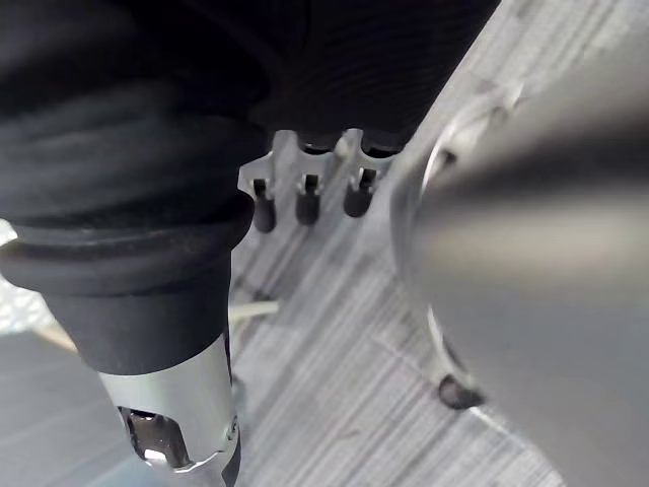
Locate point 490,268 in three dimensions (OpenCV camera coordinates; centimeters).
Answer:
(9.4, 0.7, 16.6)

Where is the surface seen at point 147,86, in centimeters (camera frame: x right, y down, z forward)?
(-2.9, -2.9, 5.2)

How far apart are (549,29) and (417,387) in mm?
645

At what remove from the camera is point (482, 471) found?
1.726 feet

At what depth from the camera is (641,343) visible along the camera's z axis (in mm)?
99

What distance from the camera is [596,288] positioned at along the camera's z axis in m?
0.113

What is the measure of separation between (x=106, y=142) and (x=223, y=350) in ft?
0.205

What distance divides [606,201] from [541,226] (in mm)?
26

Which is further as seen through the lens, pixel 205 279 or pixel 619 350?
pixel 619 350

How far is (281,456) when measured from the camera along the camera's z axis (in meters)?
0.646

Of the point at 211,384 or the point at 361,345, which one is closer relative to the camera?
the point at 211,384

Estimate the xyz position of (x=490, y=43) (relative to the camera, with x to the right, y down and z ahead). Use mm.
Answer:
(298, -364, 523)

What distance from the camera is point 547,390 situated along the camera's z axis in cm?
13.9

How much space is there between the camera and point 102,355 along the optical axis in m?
0.071

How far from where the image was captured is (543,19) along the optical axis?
498 mm

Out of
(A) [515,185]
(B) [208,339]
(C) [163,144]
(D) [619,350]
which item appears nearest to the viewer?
(C) [163,144]

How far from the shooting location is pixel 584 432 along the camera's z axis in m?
0.124

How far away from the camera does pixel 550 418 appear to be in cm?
14.1

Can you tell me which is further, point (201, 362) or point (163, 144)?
point (201, 362)

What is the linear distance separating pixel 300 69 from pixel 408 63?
0.092 ft

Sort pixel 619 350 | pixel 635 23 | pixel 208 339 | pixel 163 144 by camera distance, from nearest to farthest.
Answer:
pixel 163 144
pixel 208 339
pixel 619 350
pixel 635 23

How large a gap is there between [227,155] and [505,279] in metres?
0.152

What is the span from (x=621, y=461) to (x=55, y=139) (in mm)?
202
